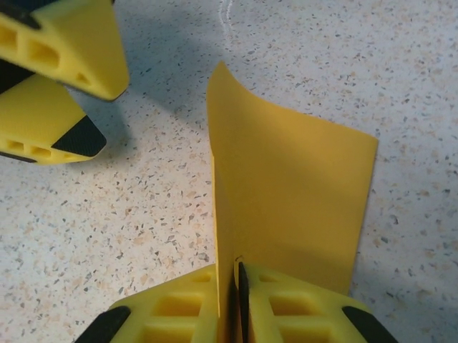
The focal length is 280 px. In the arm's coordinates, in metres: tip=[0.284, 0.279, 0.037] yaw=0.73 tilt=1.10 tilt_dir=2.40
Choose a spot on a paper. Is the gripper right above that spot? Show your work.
Paper: at (293, 171)
Where the gripper would land: (248, 297)
Offset right in the image ≈ 0.027 m
Offset up in the image ≈ 0.057 m
Image right, in the arm's axes = (cos(yaw), sin(yaw)) = (cos(0.73), sin(0.73)) = (0.745, 0.667)
Image up, in the arm's axes = (-sin(yaw), cos(yaw)) = (-0.667, 0.745)
Move = offset right × image right + offset up × image up = 0.027 × (0.745, 0.667) + 0.057 × (-0.667, 0.745) = (-0.018, 0.060) m
Goal = tip + move = (0.284, 0.279) + (-0.018, 0.060) = (0.266, 0.339) m
Distance to move = √((-0.018)² + 0.060²) = 0.063 m
Lined up (within 0.02 m)? 0.063 ≥ 0.02, so no
